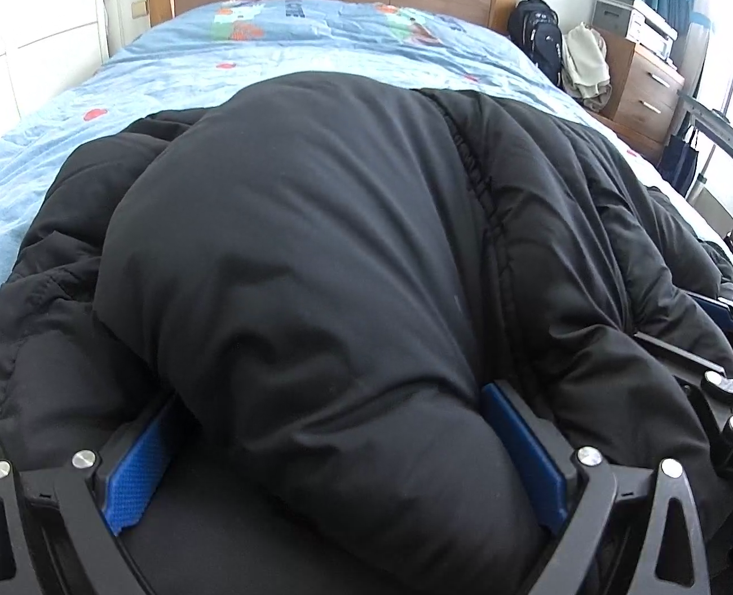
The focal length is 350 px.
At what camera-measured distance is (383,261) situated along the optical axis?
8.7 cm

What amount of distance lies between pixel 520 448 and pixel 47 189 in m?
0.43

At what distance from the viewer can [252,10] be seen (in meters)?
0.81

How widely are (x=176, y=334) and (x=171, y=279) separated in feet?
0.04

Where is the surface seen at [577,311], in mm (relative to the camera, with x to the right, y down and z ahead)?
(73, 5, 103)

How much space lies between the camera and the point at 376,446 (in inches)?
2.67

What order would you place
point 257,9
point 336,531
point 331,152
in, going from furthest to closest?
point 257,9 → point 331,152 → point 336,531

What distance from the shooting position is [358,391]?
72 mm

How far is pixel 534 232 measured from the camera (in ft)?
0.37

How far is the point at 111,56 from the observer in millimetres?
980

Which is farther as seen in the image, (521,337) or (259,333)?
(521,337)

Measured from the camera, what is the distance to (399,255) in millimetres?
90

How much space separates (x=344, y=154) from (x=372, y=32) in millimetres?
1040

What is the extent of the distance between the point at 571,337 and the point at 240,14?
48.74 inches

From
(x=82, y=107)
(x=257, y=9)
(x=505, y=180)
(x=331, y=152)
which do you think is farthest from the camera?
(x=257, y=9)

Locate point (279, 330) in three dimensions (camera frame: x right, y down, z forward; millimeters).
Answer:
(-18, 7, 72)

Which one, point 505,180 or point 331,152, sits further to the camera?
point 505,180

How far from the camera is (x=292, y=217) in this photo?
0.08 meters

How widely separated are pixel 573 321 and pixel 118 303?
0.14m

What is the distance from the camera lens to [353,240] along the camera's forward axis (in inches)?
3.34

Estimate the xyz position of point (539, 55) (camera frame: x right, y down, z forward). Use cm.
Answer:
(75.8, -99.2, 105.2)

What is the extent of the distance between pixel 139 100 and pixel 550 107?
79.1 cm

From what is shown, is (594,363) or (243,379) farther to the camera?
(594,363)
